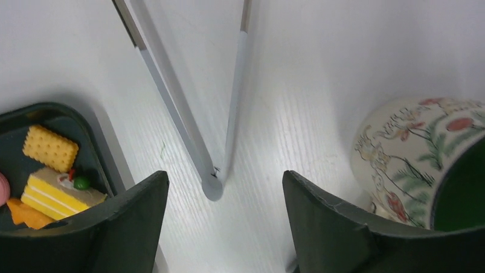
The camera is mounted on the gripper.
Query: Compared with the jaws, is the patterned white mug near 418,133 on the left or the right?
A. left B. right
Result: B
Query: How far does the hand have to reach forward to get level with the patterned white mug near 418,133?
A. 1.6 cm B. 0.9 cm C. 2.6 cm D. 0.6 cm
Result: C
